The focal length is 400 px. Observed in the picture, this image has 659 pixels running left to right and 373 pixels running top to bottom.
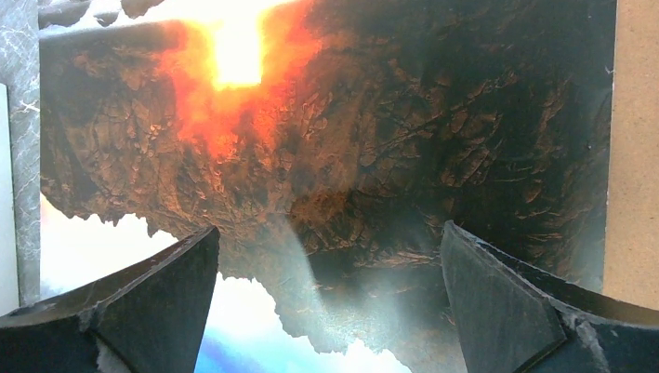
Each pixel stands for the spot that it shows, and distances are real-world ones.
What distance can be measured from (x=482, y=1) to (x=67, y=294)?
6.23 inches

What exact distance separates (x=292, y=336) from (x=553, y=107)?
143mm

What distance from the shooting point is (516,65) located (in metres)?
0.14

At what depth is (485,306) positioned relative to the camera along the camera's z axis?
10.5 centimetres

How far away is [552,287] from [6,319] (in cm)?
10.5

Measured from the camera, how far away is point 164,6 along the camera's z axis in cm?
20.9

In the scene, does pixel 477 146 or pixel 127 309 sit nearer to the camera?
pixel 127 309

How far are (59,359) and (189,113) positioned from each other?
0.519 ft

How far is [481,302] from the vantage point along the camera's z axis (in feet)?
0.36

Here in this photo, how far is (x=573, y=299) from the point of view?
78mm

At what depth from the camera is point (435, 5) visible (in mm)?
155

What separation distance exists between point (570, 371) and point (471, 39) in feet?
0.39

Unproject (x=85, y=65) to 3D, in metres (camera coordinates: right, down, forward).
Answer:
(-0.143, -0.071, 0.235)

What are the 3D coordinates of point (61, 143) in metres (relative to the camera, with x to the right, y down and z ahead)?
(-0.163, -0.026, 0.244)

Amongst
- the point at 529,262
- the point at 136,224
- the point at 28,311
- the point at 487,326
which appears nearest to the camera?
the point at 28,311

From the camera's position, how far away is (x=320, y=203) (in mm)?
177

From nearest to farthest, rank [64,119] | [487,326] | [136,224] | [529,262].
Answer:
[487,326], [529,262], [136,224], [64,119]

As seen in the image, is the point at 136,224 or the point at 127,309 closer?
the point at 127,309

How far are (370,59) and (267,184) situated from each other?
0.237 ft

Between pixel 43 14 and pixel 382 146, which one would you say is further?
pixel 43 14

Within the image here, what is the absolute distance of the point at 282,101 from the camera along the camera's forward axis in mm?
183

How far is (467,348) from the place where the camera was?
12.0 cm

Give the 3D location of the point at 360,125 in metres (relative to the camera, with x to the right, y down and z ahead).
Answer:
(0.013, -0.026, 0.168)
